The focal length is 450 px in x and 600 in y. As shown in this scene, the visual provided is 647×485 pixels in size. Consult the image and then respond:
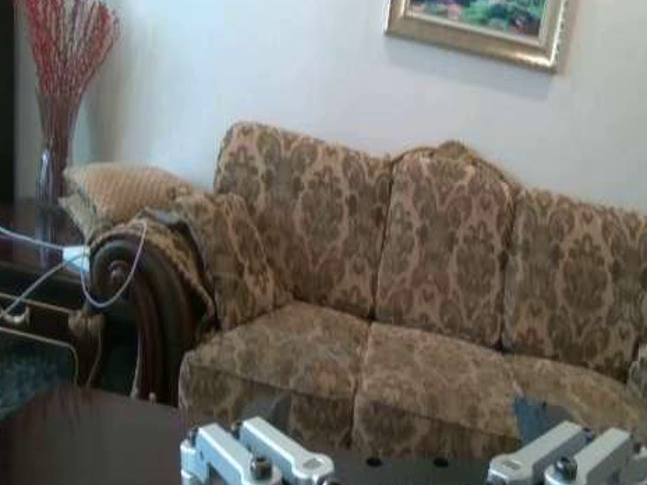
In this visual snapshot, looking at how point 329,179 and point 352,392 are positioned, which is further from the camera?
point 329,179

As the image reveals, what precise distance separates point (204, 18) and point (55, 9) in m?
0.63

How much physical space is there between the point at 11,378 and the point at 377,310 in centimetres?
135.6

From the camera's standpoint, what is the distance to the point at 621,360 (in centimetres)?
173.7

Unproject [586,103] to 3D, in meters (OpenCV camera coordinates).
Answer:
(1.243, -0.495, 2.022)

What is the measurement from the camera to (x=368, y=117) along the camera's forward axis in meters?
2.21

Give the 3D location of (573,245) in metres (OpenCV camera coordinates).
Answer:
(1.045, 0.009, 1.784)

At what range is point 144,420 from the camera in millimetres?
972

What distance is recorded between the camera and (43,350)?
165.1 cm

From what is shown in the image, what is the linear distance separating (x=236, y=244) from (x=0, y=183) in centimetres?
156.3

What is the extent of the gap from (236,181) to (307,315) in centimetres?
55.5

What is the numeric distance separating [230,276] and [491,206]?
109.2 cm

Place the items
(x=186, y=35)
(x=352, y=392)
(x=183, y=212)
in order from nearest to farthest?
(x=352, y=392) → (x=183, y=212) → (x=186, y=35)

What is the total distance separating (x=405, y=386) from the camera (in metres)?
1.37

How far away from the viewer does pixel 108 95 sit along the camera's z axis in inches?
94.97

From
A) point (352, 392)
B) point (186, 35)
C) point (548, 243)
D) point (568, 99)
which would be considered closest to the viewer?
point (352, 392)

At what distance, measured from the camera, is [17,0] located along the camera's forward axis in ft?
7.94

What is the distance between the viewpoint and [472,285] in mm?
1861

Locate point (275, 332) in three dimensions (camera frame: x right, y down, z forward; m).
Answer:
(-0.158, 0.228, 1.563)

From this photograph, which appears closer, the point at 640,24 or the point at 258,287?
the point at 258,287

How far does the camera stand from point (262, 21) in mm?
2245

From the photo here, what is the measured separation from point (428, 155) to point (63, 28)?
1.73 metres

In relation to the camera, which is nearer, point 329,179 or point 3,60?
point 329,179
